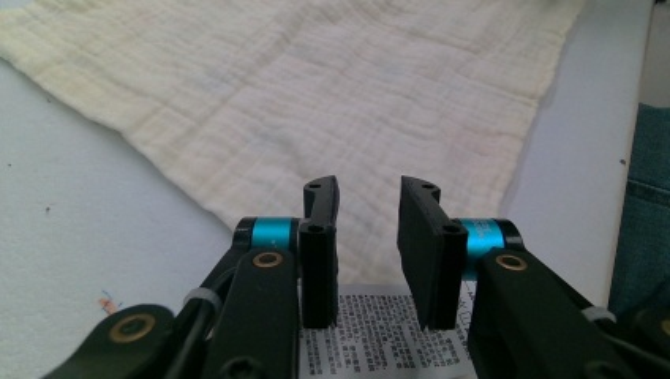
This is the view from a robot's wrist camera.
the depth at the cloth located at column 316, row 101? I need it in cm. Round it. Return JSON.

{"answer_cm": 18}

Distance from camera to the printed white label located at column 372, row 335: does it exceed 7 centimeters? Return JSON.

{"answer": true}

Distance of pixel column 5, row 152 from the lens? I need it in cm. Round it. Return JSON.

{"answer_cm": 15}

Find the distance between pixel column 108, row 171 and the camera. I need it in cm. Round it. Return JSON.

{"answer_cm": 15}

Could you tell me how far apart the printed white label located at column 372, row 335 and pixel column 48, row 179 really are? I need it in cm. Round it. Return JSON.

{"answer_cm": 15}

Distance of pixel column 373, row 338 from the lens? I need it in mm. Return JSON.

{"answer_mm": 115}

